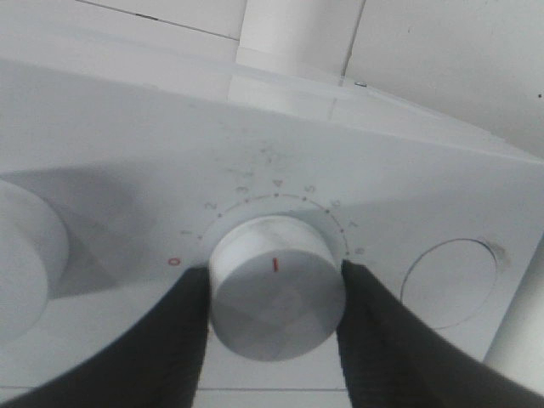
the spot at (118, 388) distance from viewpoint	6.3 centimeters
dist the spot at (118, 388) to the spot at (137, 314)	6.3 centimeters
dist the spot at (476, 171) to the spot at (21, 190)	12.5 centimeters
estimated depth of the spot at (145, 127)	10.5 centimeters
